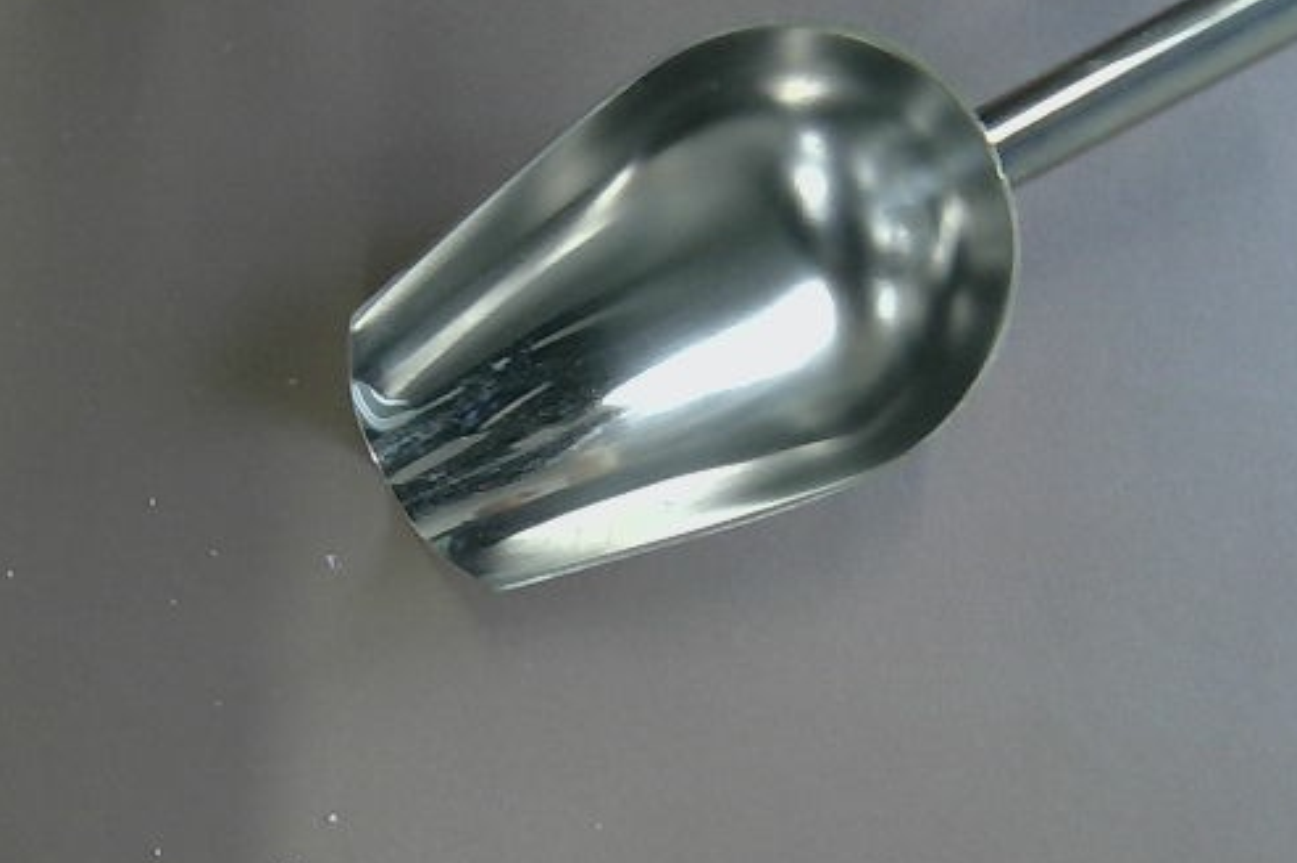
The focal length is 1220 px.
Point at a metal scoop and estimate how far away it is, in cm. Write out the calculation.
Pixel: (695, 348)
Endpoints: (768, 26), (991, 349)
Size in pixels = √((991 - 768)² + (349 - 26)²) = 393 px
Physical size ≈ 8.3 cm
Distance = focal length · physical size / size in pixels = 1220 · 8.3 / 393 = 25.8 cm
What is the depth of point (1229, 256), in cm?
29.9
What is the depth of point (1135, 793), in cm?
30.9
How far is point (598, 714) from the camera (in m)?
0.30
